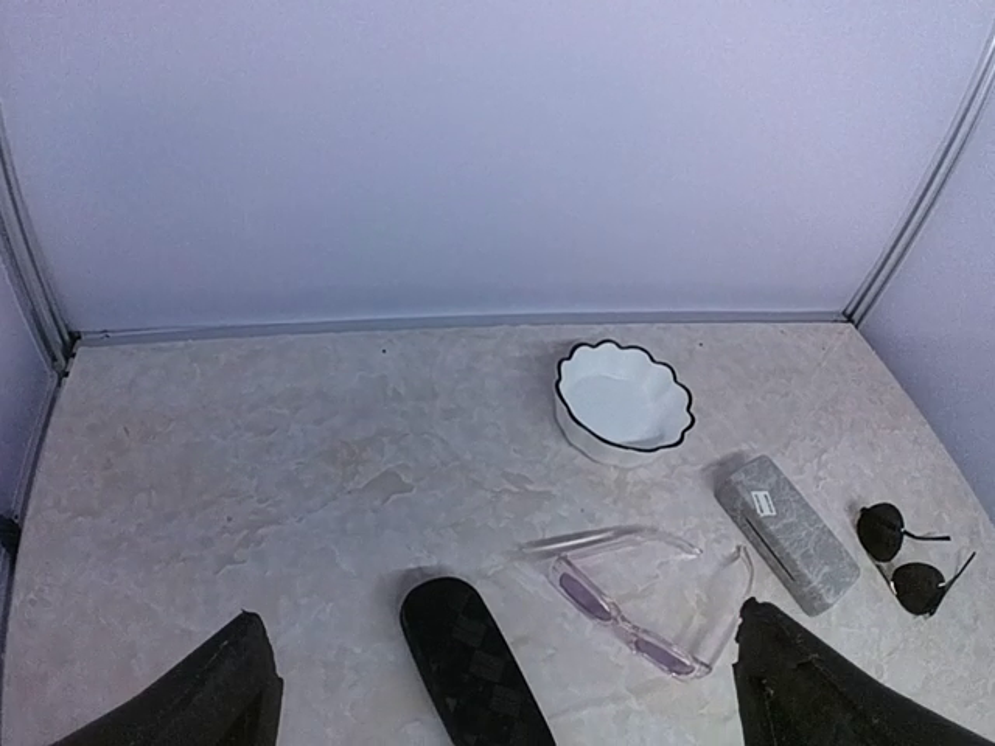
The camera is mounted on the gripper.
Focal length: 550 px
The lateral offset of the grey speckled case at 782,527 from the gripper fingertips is 25.7 centimeters right.
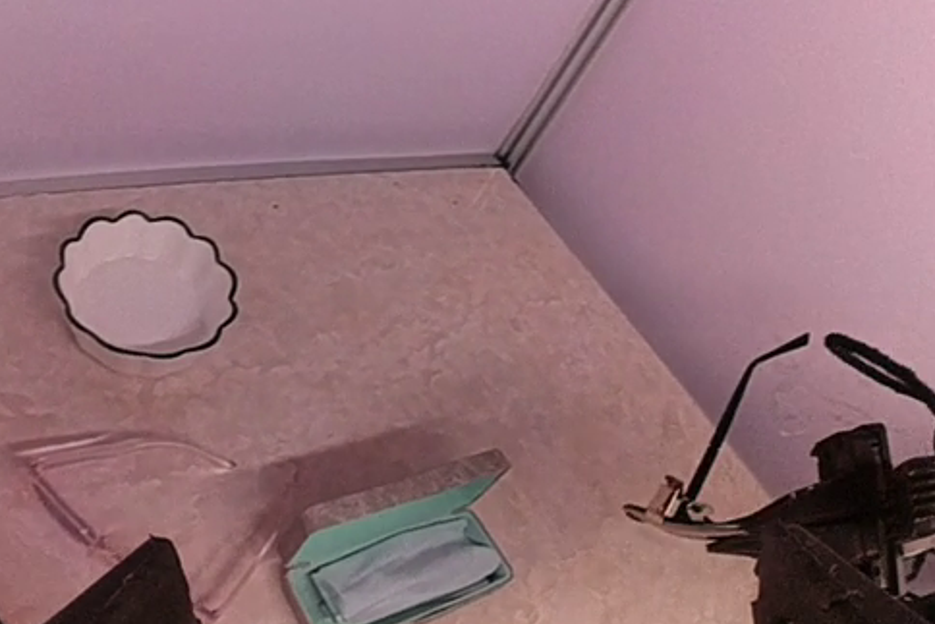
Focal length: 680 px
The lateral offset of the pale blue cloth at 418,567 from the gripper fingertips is 3.2 centimeters left.
